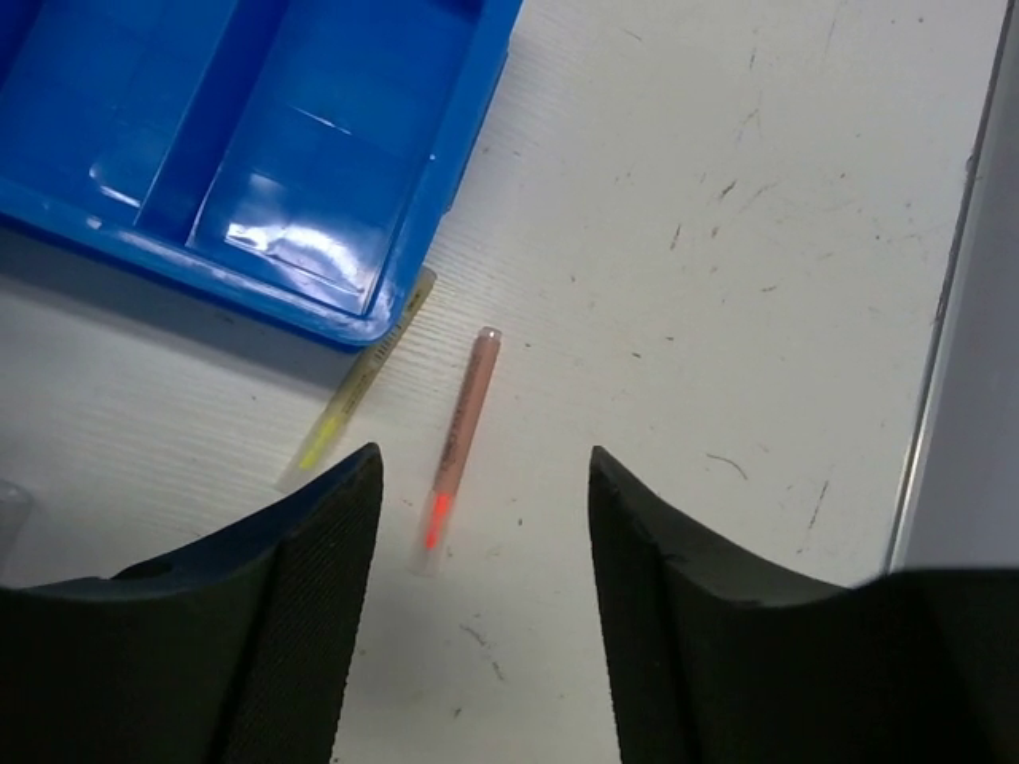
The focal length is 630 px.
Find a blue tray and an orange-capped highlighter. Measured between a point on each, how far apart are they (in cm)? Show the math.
Blue tray: at (263, 155), depth ≈ 27.3 cm
Orange-capped highlighter: at (437, 516), depth ≈ 29.1 cm
Difference across the image ≈ 17.9 cm
Depth difference = 29.1 − 27.3 = 1.8 cm
Straight-line distance = √(difference across the image² + depth difference²) = √(17.9² + 1.8²) = 18.0 cm
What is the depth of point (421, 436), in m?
0.293
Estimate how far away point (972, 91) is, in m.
0.402
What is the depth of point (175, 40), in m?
0.264
